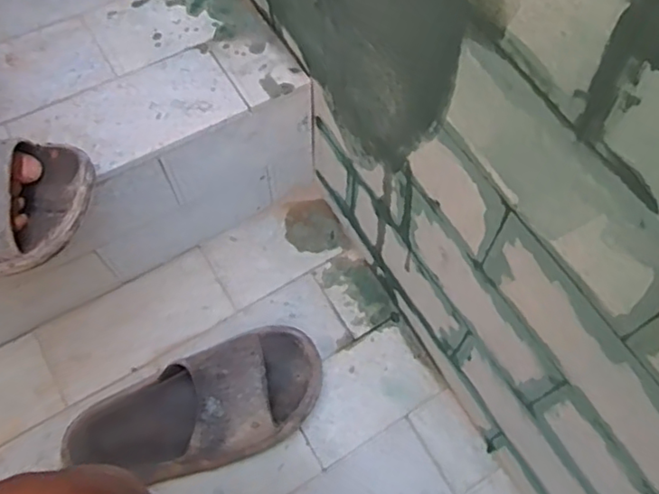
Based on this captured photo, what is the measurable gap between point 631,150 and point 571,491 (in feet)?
1.283

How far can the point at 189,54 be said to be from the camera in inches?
24.78

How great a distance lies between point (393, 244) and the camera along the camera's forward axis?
0.641 metres

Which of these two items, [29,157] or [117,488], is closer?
[117,488]

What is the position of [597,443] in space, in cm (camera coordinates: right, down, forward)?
(20.1, 14.7, 44.2)

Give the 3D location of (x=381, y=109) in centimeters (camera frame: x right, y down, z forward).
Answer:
(4.3, -11.2, 48.4)

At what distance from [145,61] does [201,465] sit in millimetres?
425

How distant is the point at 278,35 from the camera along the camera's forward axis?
0.627 metres

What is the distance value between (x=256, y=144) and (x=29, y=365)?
0.360 meters

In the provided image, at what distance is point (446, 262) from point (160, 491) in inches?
15.22

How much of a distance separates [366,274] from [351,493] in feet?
0.820

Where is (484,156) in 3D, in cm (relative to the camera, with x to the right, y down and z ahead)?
(10.0, -5.8, 37.8)

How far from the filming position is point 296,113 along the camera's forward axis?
0.642 m

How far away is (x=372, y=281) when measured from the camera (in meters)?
0.752

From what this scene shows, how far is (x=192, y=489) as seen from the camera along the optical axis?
2.155 feet

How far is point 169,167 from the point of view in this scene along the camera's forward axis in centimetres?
60.3

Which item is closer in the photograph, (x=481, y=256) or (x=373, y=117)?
(x=481, y=256)

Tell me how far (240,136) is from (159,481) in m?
0.368

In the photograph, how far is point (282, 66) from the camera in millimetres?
619

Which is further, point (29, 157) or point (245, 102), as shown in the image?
point (245, 102)

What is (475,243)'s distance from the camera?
45.8 cm

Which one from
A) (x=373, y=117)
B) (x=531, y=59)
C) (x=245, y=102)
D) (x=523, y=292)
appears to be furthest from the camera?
(x=245, y=102)

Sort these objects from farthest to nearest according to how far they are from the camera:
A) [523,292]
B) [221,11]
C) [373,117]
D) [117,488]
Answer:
1. [221,11]
2. [373,117]
3. [523,292]
4. [117,488]
